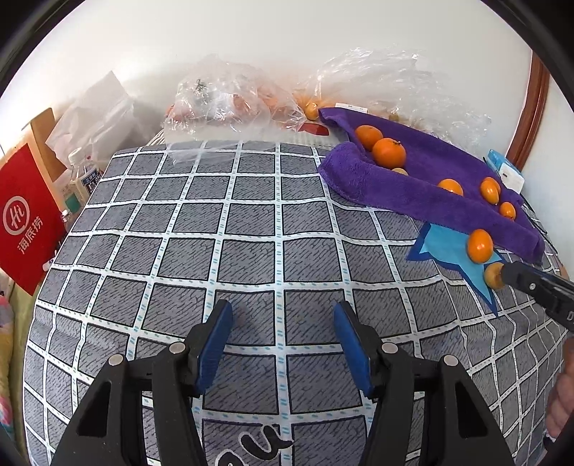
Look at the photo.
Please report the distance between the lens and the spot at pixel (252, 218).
It's 16.6 centimeters away.
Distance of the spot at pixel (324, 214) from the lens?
Somewhere near 16.8 centimeters.
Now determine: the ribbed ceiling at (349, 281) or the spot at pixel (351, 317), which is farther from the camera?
I don't see any ribbed ceiling in this image.
